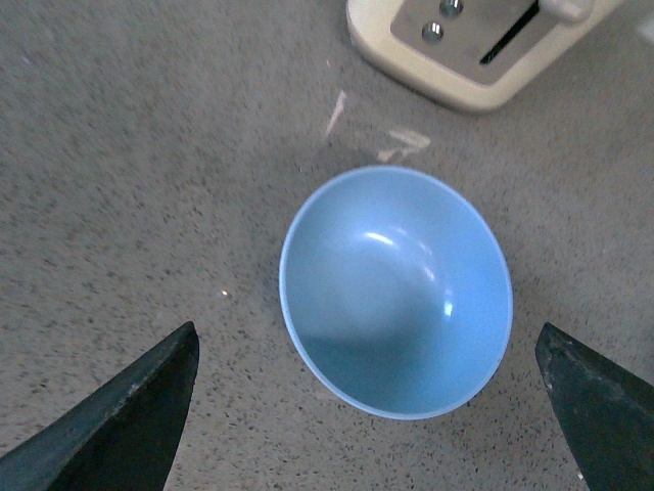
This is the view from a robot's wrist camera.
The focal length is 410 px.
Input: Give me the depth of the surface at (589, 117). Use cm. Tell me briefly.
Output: Looks like 43.3 cm.
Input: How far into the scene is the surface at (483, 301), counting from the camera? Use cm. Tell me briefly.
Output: Approximately 23.9 cm.
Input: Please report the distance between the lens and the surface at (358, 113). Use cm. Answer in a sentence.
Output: Its depth is about 33.9 cm.
